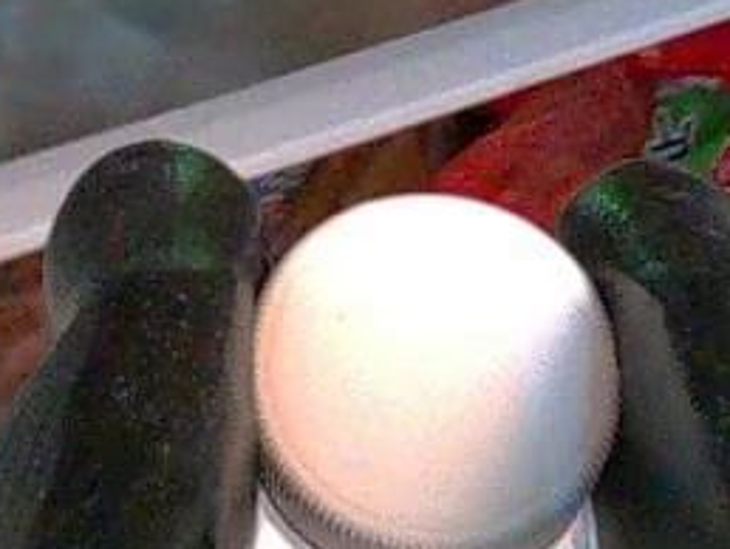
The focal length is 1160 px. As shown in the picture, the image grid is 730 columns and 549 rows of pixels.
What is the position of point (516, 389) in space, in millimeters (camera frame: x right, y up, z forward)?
(11, -8, 82)

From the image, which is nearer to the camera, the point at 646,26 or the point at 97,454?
the point at 97,454

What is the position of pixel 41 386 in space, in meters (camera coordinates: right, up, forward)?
(-0.020, -0.007, 0.071)

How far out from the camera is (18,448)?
6.6cm

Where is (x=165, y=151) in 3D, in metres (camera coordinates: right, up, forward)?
(-0.017, 0.011, 0.096)

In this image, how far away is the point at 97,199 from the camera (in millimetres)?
91

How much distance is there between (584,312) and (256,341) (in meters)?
0.02

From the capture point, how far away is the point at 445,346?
0.271ft

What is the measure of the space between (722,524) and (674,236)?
2.6 centimetres

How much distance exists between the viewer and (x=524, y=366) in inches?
3.24

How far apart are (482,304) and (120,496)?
0.107 feet

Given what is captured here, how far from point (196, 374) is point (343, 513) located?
0.052ft

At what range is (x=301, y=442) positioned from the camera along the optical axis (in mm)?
81

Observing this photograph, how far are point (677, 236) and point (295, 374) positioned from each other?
0.097 feet

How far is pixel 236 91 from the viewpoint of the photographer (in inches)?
15.36

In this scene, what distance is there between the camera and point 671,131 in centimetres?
49.8

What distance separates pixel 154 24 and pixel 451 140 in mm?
154

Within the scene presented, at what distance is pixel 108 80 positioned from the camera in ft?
1.31

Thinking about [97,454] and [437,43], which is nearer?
[97,454]

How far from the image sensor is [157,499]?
0.06 m
